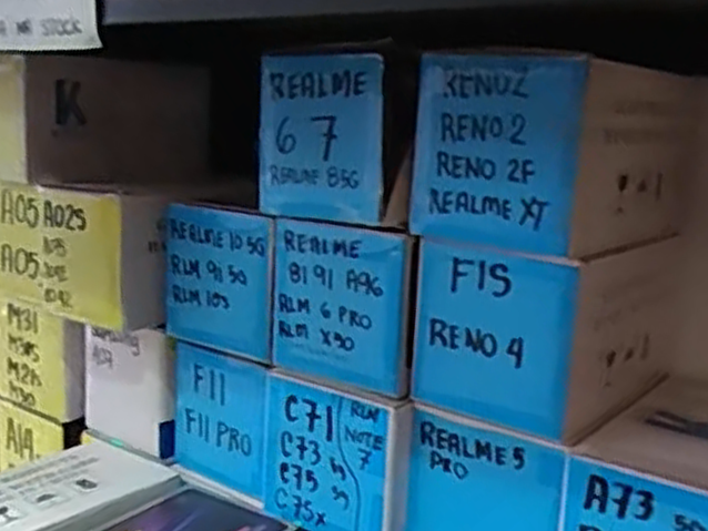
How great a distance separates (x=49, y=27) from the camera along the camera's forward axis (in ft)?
1.39

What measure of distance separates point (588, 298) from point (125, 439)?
38.3 centimetres

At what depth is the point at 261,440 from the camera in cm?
54.3

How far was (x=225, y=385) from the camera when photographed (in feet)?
1.86

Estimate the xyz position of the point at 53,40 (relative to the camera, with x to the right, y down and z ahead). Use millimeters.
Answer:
(-154, -116, 423)

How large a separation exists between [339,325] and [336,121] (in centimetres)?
12.0

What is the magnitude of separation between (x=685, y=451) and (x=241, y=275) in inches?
11.05

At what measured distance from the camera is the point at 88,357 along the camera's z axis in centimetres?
63.6

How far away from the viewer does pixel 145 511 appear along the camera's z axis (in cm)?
52.7

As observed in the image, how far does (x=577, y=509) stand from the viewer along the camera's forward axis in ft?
1.38

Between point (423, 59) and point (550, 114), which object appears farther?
point (423, 59)

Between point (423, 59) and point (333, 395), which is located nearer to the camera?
point (423, 59)

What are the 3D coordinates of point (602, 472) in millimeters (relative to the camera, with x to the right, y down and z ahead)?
(121, 101, 410)

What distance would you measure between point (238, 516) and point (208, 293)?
0.479ft

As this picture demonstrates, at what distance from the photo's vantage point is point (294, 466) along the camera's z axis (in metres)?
0.52

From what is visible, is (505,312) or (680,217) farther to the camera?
(680,217)

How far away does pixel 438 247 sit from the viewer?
1.482 ft

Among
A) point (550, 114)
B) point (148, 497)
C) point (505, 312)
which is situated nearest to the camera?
point (550, 114)

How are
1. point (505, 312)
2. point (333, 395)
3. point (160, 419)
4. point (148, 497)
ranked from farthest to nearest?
1. point (160, 419)
2. point (148, 497)
3. point (333, 395)
4. point (505, 312)

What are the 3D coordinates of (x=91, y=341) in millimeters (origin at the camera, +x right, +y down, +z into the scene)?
(-199, 58, 628)

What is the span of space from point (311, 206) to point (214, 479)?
21.7cm

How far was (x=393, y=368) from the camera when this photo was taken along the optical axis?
0.48 metres

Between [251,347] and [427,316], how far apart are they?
13.9cm
